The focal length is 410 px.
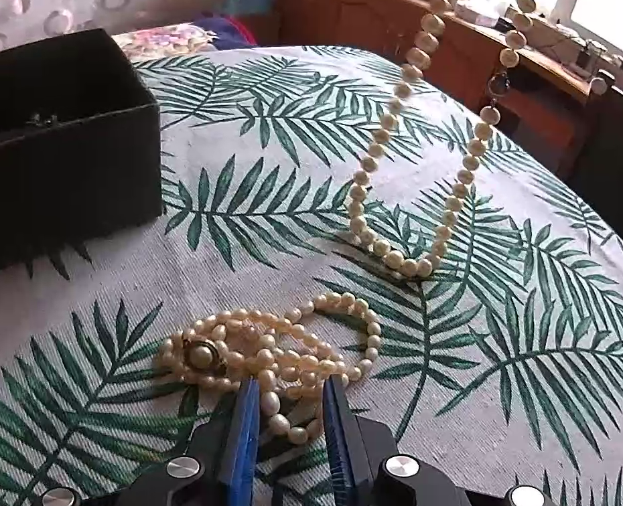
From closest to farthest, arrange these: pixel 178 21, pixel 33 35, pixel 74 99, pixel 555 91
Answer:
pixel 74 99 < pixel 555 91 < pixel 33 35 < pixel 178 21

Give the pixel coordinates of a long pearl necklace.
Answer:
[427, 152]

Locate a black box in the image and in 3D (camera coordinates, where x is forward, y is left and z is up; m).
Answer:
[19, 166], at (0.113, 0.099, 0.032)

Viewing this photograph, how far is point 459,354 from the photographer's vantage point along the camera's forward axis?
15.5 centimetres

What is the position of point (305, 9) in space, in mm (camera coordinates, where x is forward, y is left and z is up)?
(1571, 13, 1064)

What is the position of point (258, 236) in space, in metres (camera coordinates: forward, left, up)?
(0.176, 0.023, 0.007)

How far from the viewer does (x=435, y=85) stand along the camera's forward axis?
128.1cm

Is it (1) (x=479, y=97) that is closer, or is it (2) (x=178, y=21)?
(1) (x=479, y=97)

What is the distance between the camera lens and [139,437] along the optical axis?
0.352 feet

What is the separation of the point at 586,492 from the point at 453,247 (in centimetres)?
13.4

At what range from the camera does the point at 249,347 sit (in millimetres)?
133

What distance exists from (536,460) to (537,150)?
1.233 meters

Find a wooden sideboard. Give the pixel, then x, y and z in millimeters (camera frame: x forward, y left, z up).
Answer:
(382, 18), at (1321, -267, 864)

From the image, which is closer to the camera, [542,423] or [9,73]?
[542,423]

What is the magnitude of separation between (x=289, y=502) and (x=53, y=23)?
6.916ft

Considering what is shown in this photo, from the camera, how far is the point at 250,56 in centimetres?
33.7

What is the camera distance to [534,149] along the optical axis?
44.40 inches

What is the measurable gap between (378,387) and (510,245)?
0.427 feet

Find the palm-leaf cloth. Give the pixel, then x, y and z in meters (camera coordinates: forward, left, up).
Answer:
(528, 313), at (0.181, -0.107, -0.028)

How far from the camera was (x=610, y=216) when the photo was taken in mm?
577

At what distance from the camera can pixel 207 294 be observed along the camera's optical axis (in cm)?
15.1
